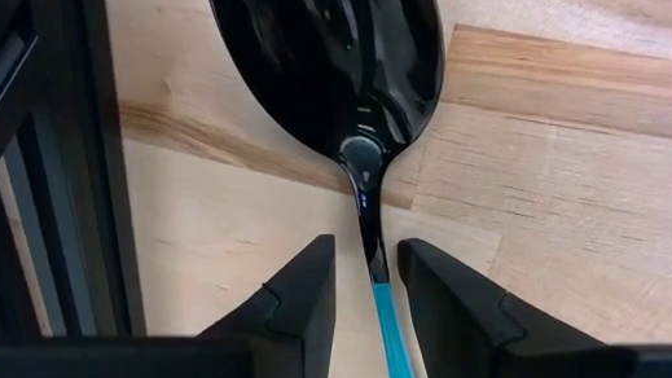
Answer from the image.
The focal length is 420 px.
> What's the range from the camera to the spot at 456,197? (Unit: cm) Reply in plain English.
Its depth is about 9.1cm.
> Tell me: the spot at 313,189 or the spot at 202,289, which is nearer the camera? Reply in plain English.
The spot at 313,189 sits closer.
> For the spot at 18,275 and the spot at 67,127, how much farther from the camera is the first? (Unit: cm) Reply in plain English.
The spot at 18,275 sits 3.4cm further back.
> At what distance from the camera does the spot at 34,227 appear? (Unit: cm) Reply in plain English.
Maybe 11.6cm.
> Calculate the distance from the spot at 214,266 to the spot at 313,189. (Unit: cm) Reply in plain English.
Best guess: 4.3cm.
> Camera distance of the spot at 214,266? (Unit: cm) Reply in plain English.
Roughly 12.3cm from the viewpoint.
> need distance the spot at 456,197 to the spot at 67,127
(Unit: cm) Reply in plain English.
Straight line: 9.5cm.
